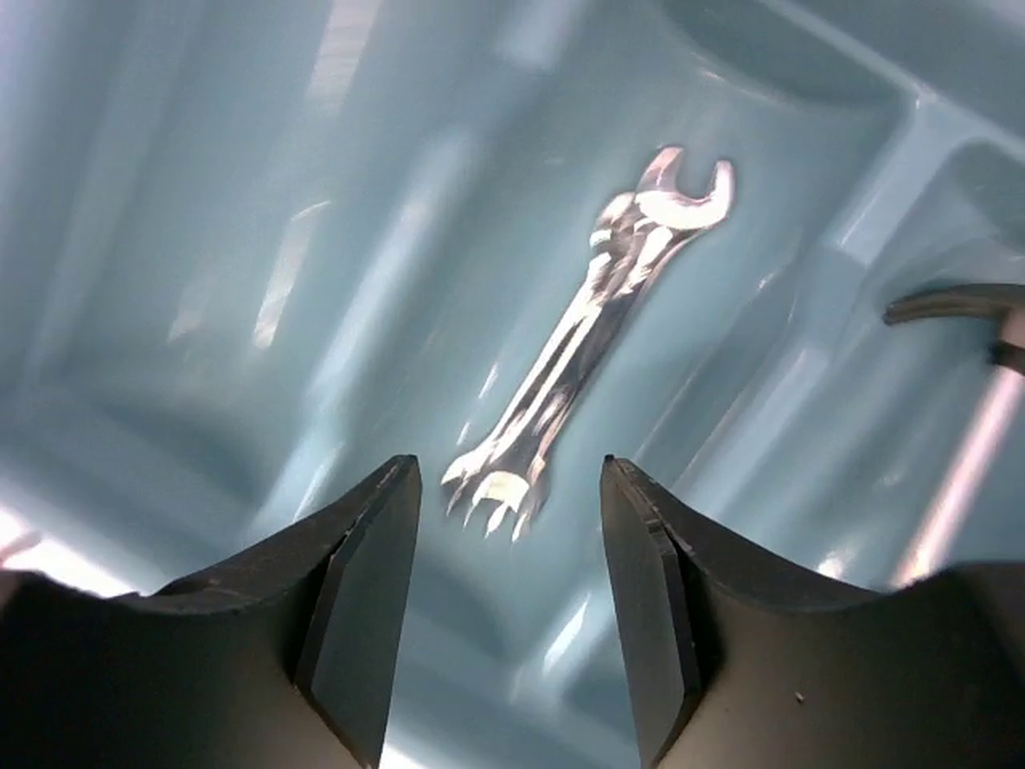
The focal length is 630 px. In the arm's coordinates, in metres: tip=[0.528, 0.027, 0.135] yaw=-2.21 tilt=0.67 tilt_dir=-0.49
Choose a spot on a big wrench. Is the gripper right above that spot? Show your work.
Big wrench: pixel (649, 223)
Spot straight below the gripper: (543, 379)
Offset right in the picture ~ 0.040 m
Offset up in the picture ~ 0.061 m
Picture right, in the arm's axes = (cos(yaw), sin(yaw)) = (cos(-2.21), sin(-2.21)) = (-0.597, -0.803)
Picture up, in the arm's axes = (-sin(yaw), cos(yaw)) = (0.803, -0.597)
Move = offset right * picture right + offset up * picture up = 0.040 * (-0.597, -0.803) + 0.061 * (0.803, -0.597) = (0.025, -0.069) m
Target = tip + move = (0.528, 0.027) + (0.025, -0.069) = (0.553, -0.042) m
Length of the move = sqrt(0.025**2 + (-0.069)**2) = 0.073 m
Lined up (within 0.02 m)? 0.073 >= 0.02, so no
